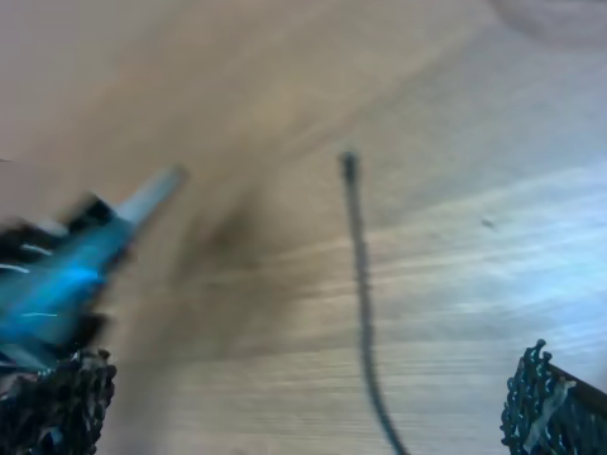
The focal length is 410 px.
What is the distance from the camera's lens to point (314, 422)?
308 millimetres

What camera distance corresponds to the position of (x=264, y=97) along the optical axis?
16.11 inches

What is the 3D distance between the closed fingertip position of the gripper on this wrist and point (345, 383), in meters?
0.220

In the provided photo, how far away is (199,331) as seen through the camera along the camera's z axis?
0.403 m

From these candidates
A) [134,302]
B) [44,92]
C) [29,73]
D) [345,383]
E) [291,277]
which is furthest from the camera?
[44,92]

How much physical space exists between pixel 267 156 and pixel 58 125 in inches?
20.45

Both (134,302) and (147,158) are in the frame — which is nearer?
(134,302)

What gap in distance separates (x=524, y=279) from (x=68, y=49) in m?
0.671

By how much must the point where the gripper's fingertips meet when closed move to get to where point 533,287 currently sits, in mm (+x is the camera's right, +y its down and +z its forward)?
(132, 1, 141)

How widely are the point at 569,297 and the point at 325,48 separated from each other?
283 mm

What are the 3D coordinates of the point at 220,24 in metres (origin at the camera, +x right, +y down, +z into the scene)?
(-0.096, -0.238, 0.480)

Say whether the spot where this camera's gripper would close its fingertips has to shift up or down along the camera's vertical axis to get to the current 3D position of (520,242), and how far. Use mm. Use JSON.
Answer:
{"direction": "up", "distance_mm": 26}

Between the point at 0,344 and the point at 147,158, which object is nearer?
the point at 0,344

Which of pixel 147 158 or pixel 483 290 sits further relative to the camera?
pixel 147 158

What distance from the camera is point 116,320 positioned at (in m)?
0.494

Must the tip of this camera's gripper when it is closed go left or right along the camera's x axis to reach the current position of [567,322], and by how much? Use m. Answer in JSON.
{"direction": "right", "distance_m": 0.145}

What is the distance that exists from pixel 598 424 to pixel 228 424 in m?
0.343

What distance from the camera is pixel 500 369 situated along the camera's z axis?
0.239m

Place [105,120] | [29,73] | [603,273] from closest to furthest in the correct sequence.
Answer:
[603,273] < [105,120] < [29,73]

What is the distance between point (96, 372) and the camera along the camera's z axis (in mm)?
90

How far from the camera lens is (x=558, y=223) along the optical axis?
0.234 m

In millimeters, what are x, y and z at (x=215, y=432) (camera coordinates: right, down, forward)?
(-78, 182, 366)

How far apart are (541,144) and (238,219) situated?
0.263 metres

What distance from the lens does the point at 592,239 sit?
8.76 inches

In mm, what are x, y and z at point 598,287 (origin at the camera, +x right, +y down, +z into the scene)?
(161, 33, 217)

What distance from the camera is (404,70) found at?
0.317 meters

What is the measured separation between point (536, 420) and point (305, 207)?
0.276 meters
